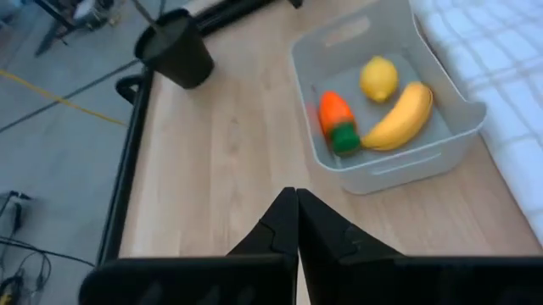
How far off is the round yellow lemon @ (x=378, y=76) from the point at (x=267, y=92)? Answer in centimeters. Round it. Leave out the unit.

18

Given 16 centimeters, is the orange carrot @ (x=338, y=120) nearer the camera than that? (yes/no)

No

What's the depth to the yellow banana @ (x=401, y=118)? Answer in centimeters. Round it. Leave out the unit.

28

